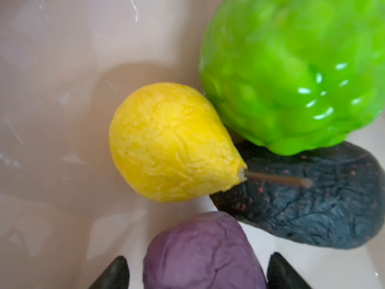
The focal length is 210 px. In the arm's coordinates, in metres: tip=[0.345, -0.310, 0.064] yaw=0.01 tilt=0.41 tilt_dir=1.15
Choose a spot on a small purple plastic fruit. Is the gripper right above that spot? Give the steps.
Small purple plastic fruit: at (205, 277)
Spot straight below the gripper: (195, 267)
Offset right in the picture ≈ 0.000 m
Offset up in the picture ≈ 0.009 m (measured parallel to the ground, though from here the point appears below the landing spot)
Picture right, in the arm's axes = (cos(yaw), sin(yaw)) = (cos(0.01), sin(0.01)) = (1.000, 0.010)
Picture up, in the arm's axes = (-sin(yaw), cos(yaw)) = (-0.010, 1.000)
Move = offset right × picture right + offset up × picture up = 0.000 × (1.000, 0.010) + 0.009 × (-0.010, 1.000) = (0.000, 0.009) m
New position = tip + move = (0.345, -0.310) + (0.000, 0.009) = (0.345, -0.301) m
Distance to move = √(0.000² + 0.009²) = 0.009 m
Lined up (within 0.02 m)? 0.009 < 0.02, so yes
